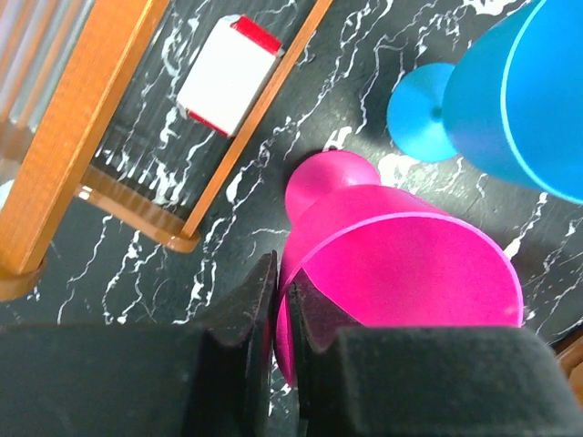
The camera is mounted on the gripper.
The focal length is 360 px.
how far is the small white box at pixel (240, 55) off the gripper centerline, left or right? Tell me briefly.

From here, 3 centimeters to the left.

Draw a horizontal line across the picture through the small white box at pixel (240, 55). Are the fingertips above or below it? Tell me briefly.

The fingertips appear below the small white box at pixel (240, 55) in the picture.

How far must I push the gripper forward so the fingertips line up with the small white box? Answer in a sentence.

It's 17 centimeters.

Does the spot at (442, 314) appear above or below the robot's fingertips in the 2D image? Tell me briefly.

In the 2D image, the spot at (442, 314) is below the robot's fingertips.

